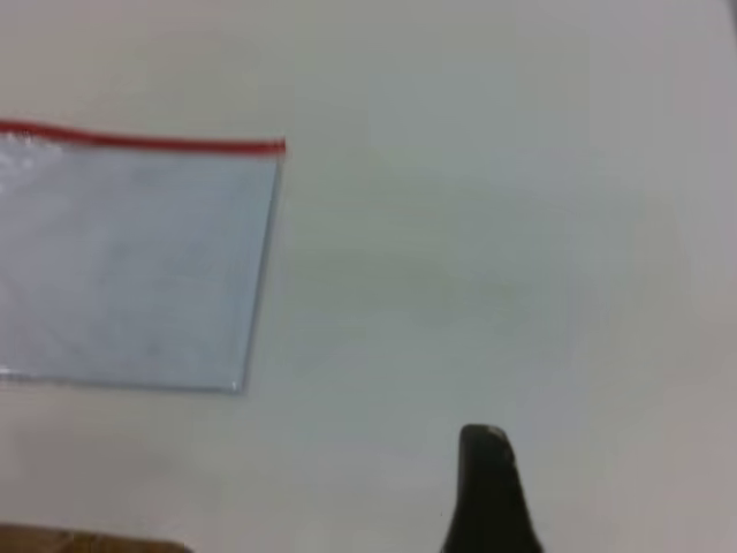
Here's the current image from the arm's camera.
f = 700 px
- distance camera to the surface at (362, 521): 19.3 inches.
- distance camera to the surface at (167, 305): 22.4 inches.
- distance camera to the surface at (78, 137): 25.4 inches.
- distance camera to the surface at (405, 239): 23.1 inches.
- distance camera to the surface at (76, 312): 22.4 inches.
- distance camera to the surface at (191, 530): 19.4 inches.
